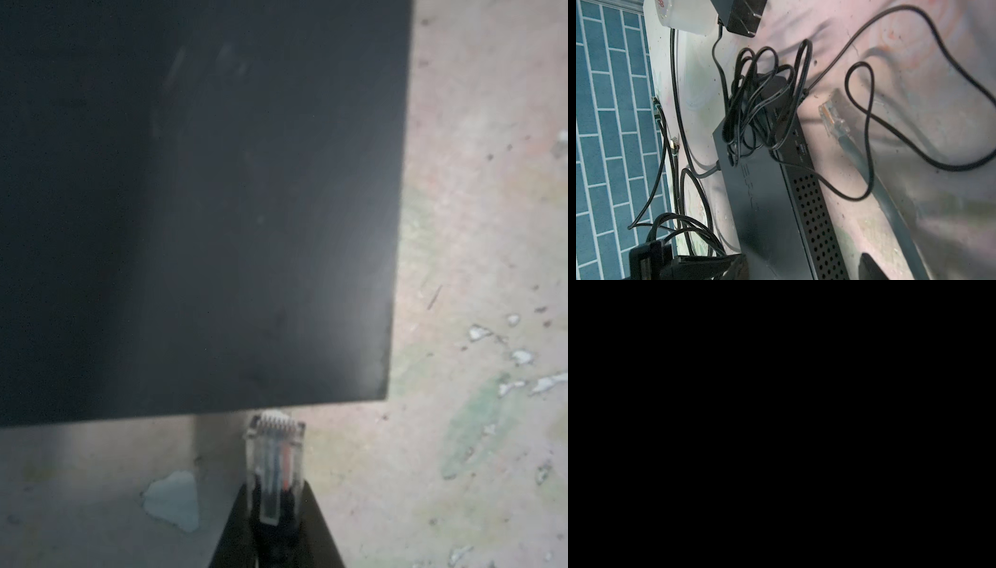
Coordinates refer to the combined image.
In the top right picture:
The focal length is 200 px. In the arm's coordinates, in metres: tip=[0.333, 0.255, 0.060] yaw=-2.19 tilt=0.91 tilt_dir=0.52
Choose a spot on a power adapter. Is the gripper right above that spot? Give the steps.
Power adapter: pixel (738, 5)
Spot straight below the gripper: (854, 230)
Offset right in the image ≈ -0.089 m
Offset up in the image ≈ 0.144 m
Image right, in the arm's axes = (cos(yaw), sin(yaw)) = (cos(-2.19), sin(-2.19)) = (-0.580, -0.814)
Image up, in the arm's axes = (-sin(yaw), cos(yaw)) = (0.814, -0.580)
Move = offset right × image right + offset up × image up = -0.089 × (-0.580, -0.814) + 0.144 × (0.814, -0.580) = (0.169, -0.011) m
New position = tip + move = (0.333, 0.255) + (0.169, -0.011) = (0.502, 0.244) m
Distance to move = √(0.169² + (-0.011)²) = 0.169 m
Lined up (within 0.02 m)? 0.169 ≥ 0.02, so no
